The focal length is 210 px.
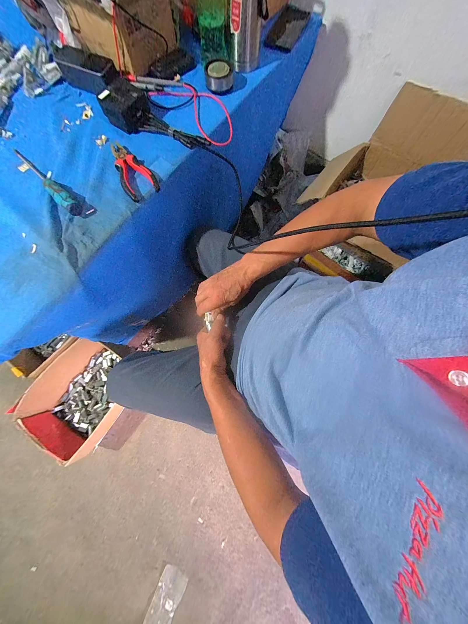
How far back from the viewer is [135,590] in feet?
2.466

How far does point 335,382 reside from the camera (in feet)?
0.816

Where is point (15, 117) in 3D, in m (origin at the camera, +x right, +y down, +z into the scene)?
(-0.501, -0.445, 0.474)

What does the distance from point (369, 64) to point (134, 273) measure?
0.890 meters

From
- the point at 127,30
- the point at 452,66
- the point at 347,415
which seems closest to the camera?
the point at 347,415

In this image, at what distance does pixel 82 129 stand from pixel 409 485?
78.8 centimetres

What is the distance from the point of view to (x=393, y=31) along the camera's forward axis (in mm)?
527

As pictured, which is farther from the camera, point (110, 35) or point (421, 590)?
point (110, 35)

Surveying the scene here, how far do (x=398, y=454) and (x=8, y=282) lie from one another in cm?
60.6

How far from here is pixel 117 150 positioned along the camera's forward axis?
0.440m

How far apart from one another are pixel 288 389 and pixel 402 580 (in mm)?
178

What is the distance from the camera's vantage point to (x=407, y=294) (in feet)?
0.679

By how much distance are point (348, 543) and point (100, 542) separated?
110.2 centimetres

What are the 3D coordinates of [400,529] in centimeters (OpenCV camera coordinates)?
(11.6, 15.2, 14.4)

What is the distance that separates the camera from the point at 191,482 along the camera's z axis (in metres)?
0.839

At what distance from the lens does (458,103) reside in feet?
1.814

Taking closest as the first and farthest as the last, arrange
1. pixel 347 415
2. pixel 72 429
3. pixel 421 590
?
pixel 421 590 < pixel 347 415 < pixel 72 429

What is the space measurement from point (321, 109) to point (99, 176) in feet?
2.487

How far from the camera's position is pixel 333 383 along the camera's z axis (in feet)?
0.822

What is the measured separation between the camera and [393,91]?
0.624 meters

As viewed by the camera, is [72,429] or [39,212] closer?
[39,212]

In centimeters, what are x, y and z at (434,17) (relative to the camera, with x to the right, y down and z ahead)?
(47.6, -70.1, 49.2)

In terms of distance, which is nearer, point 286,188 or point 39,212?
point 39,212
